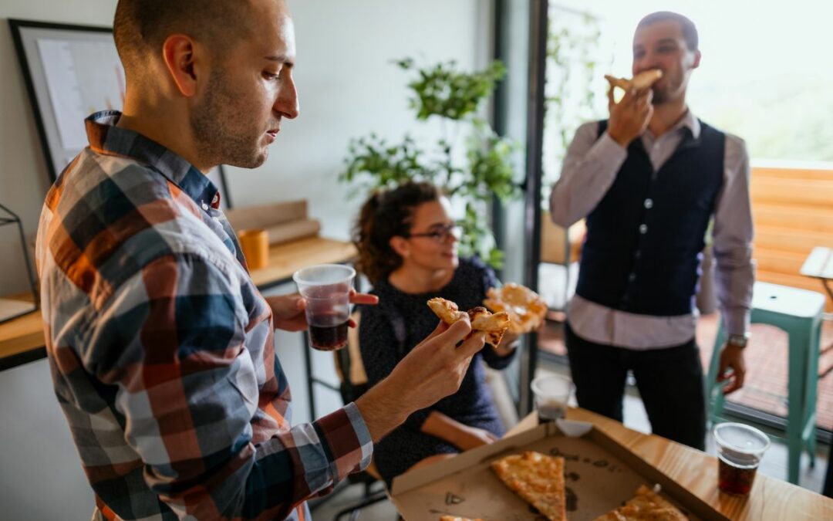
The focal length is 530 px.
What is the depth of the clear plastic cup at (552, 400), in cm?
136.1
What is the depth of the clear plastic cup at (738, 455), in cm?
110.0
